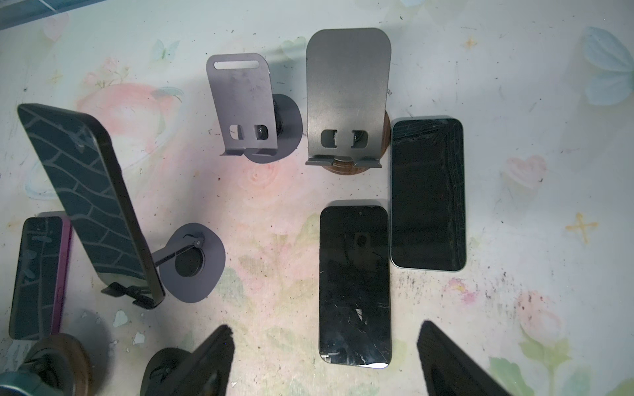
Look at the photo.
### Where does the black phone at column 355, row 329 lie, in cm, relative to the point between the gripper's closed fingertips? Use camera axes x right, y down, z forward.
[3.4, 6.4, 12.9]

